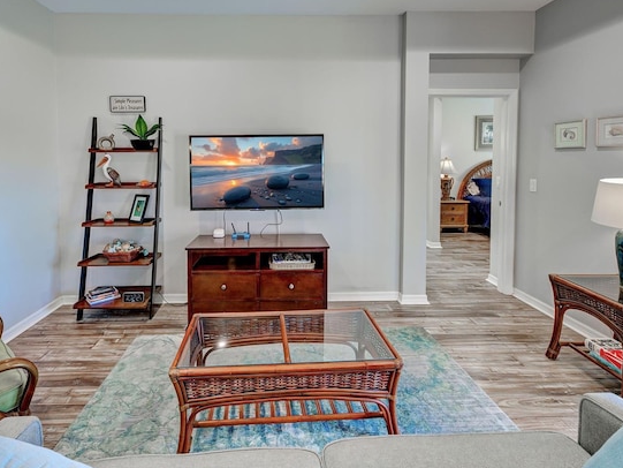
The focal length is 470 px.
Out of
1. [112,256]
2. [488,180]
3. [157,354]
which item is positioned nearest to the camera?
[157,354]

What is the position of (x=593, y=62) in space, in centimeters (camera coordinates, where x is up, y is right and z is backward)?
(125, 205, -343)

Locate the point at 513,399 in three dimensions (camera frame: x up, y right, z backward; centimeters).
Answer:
(-90, 110, -256)

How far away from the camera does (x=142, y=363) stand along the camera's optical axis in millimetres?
2999

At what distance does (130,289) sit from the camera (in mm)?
4133

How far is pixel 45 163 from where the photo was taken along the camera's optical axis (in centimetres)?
398

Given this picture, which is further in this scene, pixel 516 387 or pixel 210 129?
pixel 210 129

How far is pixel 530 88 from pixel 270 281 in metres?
2.95

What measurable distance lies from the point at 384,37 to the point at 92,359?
3565 mm

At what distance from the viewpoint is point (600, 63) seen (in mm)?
3364

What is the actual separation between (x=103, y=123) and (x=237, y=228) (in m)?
1.53

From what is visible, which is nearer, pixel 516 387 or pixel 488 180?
pixel 516 387

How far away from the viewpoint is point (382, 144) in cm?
438

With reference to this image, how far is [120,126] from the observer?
165 inches

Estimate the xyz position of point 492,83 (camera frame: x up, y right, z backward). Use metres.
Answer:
(1.43, 1.72, -4.47)

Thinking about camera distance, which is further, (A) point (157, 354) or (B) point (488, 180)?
(B) point (488, 180)

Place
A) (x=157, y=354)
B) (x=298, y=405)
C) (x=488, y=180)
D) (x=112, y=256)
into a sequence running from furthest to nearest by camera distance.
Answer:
1. (x=488, y=180)
2. (x=112, y=256)
3. (x=157, y=354)
4. (x=298, y=405)

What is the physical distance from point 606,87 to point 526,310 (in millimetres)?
1922

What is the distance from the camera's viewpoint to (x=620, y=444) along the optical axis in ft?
3.13

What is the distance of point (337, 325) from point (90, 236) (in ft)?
9.18

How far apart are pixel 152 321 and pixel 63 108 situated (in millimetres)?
2061

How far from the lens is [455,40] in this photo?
13.7ft

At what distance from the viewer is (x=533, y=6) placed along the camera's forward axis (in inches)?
159
